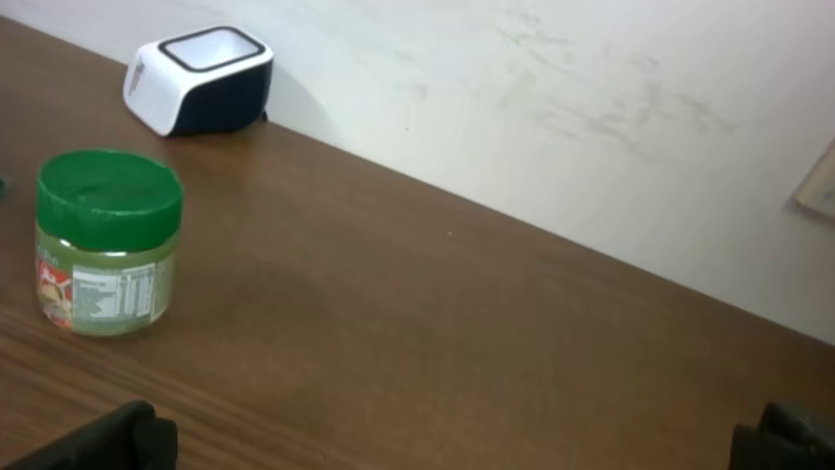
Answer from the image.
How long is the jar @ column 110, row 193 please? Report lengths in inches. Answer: 3.9 in.
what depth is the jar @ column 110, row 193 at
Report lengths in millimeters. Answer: 266 mm.
